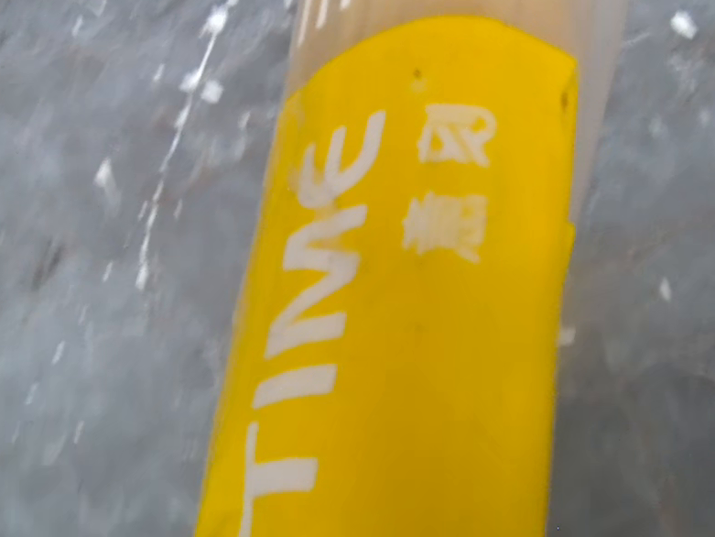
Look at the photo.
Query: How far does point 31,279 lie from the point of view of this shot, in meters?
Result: I'd say 0.137 m.
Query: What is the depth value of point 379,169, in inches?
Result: It's 3.2 in away.
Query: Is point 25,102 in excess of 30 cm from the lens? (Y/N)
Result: N
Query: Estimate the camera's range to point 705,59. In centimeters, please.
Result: Its depth is about 16.4 cm.
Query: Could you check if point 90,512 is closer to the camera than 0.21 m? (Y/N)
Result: Y
